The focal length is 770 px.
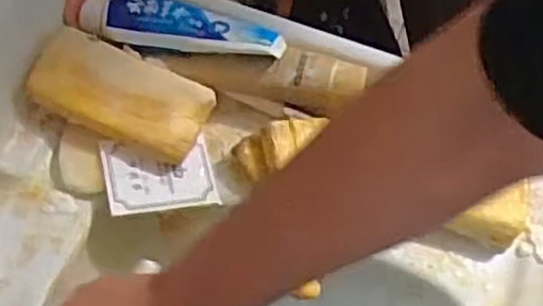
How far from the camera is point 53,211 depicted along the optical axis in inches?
21.39

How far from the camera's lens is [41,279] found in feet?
1.709

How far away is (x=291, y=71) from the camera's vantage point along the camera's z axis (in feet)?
1.869

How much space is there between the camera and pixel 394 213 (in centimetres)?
40.3

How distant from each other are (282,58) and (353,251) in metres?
0.200

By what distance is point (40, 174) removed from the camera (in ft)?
1.827

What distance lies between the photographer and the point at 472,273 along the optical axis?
55.8 cm

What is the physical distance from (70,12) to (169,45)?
0.262ft

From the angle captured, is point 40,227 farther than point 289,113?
No

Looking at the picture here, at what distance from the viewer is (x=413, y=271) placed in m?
0.556

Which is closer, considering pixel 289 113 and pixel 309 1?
pixel 289 113

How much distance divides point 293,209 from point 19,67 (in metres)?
0.257

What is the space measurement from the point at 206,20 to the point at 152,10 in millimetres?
44

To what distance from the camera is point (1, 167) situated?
54.5 cm

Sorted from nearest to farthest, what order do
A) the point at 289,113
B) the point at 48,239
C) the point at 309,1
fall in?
the point at 48,239, the point at 289,113, the point at 309,1

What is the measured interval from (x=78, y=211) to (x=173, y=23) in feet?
0.519

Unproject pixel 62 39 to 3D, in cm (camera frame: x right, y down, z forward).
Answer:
(-15.2, -8.2, 55.0)

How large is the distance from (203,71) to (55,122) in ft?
0.384

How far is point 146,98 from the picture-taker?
0.556 metres

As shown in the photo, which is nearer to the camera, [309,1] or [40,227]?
[40,227]

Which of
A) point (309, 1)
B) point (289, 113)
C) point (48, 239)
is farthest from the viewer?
point (309, 1)

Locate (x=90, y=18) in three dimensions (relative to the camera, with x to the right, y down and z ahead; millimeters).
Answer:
(-140, -104, 589)

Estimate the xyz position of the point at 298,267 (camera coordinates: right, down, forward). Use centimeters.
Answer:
(1.5, 6.3, 42.8)
